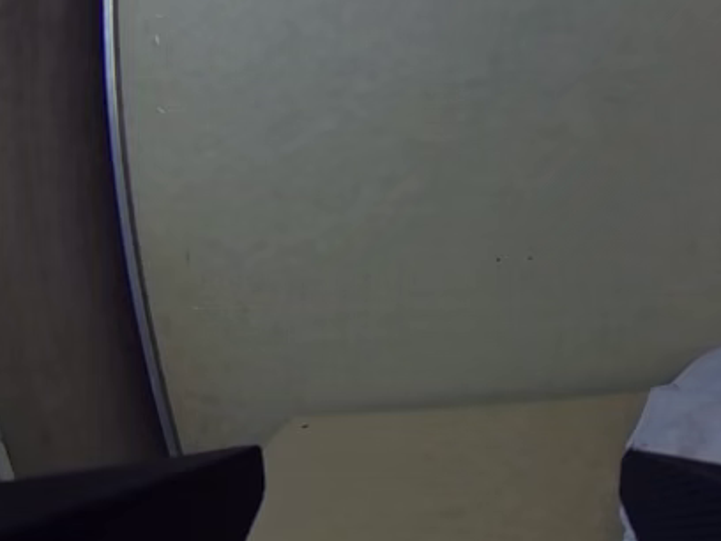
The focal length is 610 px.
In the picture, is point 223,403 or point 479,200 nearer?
point 479,200

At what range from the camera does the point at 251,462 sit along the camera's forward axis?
0.099 metres

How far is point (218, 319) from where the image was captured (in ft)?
2.093

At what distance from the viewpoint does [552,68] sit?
0.517 meters

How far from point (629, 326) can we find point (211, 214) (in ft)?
1.411

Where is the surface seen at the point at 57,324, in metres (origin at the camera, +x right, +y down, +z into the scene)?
(-0.315, 0.051, 0.575)

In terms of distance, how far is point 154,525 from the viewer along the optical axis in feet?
0.226

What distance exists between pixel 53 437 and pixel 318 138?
400mm

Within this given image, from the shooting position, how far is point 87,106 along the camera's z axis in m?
0.634

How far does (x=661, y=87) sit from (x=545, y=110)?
11.3 cm

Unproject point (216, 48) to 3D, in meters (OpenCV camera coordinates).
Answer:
(-0.153, -0.229, 0.592)

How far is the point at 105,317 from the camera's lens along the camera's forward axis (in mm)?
647

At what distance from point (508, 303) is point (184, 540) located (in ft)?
1.680

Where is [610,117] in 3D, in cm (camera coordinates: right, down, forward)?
(22.3, -14.2, 51.1)

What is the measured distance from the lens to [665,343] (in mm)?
527

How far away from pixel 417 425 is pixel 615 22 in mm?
402

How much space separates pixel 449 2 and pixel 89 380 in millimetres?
529

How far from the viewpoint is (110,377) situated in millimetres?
642

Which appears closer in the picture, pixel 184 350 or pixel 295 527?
pixel 295 527

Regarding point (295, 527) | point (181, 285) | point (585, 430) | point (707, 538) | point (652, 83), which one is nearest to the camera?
point (707, 538)

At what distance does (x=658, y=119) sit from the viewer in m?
0.500

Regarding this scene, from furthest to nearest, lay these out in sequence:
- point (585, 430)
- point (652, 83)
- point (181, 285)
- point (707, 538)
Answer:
point (181, 285) > point (652, 83) > point (585, 430) > point (707, 538)

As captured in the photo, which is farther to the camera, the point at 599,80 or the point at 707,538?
the point at 599,80
